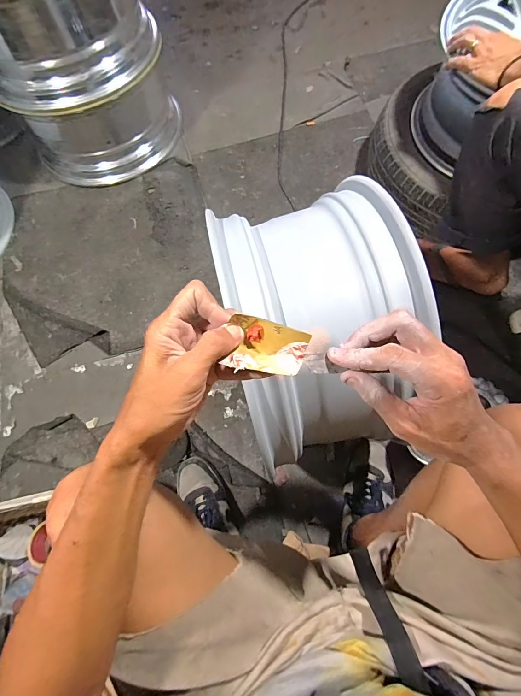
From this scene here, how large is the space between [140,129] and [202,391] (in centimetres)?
106.2

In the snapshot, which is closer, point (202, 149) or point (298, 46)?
point (202, 149)

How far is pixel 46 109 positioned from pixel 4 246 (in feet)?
1.27

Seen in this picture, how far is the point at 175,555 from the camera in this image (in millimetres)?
340

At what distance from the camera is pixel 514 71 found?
0.56 m

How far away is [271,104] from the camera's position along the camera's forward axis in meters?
1.10

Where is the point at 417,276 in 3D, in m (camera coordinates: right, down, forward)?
(0.183, -0.083, 0.395)

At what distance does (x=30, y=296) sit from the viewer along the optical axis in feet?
2.94

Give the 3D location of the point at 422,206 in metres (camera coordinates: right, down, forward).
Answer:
(0.384, -0.336, 0.804)

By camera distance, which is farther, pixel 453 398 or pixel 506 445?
pixel 506 445

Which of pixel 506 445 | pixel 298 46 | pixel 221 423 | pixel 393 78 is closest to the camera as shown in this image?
pixel 506 445

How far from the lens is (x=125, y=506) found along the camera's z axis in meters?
0.26

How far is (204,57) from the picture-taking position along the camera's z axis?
119.2 centimetres

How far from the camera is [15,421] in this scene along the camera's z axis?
80.2cm

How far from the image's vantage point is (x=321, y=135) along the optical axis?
3.414 ft

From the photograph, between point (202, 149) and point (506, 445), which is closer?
point (506, 445)

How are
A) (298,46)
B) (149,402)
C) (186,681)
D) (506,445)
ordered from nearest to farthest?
1. (149,402)
2. (506,445)
3. (186,681)
4. (298,46)

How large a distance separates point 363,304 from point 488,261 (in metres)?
0.50

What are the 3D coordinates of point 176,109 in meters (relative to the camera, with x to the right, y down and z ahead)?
(-0.264, -0.754, 1.070)

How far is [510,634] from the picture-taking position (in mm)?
321

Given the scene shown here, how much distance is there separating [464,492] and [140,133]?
1.18 m

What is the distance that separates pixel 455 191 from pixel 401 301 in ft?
1.28

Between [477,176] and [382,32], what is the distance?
0.96m
